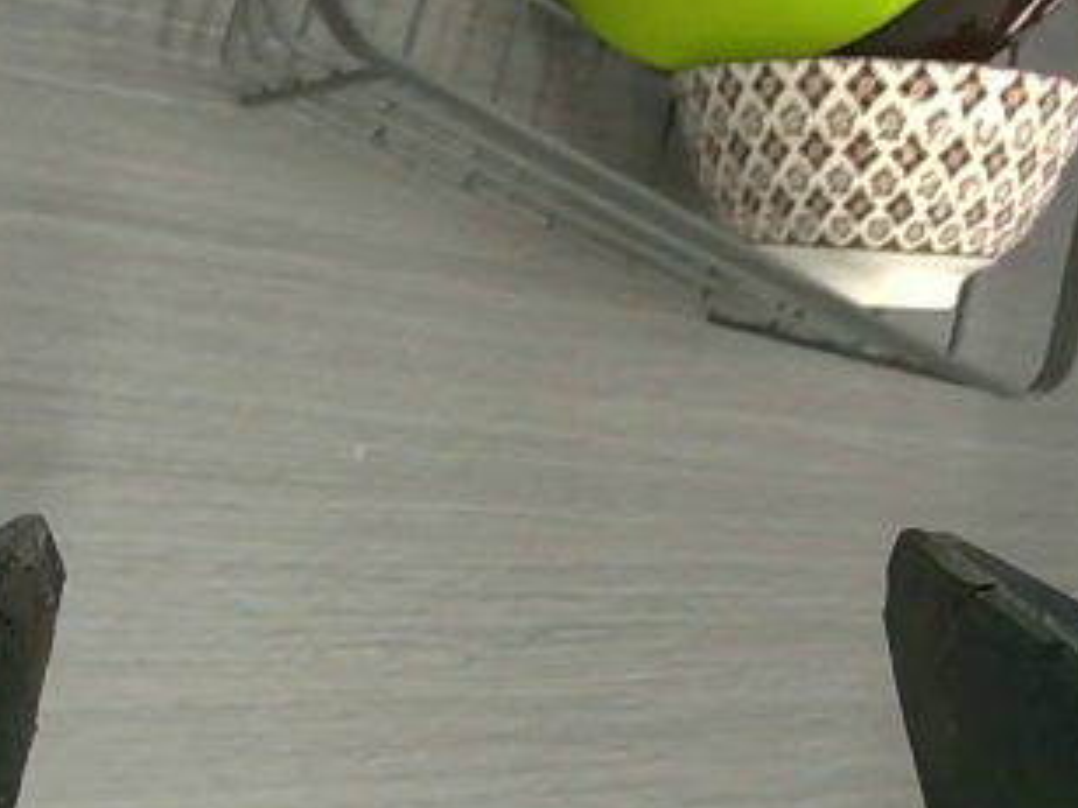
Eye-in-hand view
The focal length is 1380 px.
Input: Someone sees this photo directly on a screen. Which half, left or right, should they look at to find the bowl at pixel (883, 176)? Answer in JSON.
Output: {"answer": "right"}
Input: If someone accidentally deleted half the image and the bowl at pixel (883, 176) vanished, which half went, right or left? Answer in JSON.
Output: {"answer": "right"}
